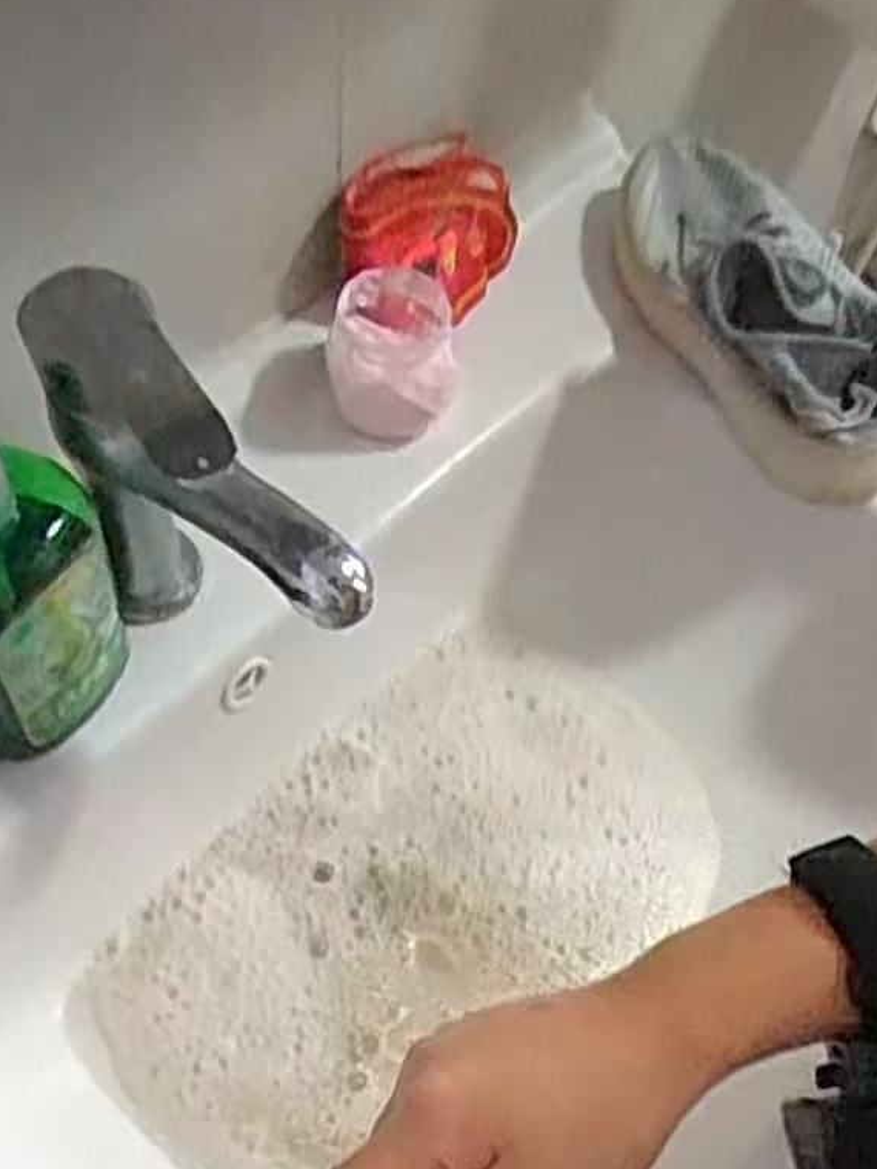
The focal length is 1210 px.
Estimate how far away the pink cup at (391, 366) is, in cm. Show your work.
Opposite edges: (391, 268), (391, 444)
True size ≈ 8.5 cm
Size in the image = 444 - 268 = 176 px
Distance = focal length * true size / size in the image = 1210 * 8.5 / 176 = 58.4 cm
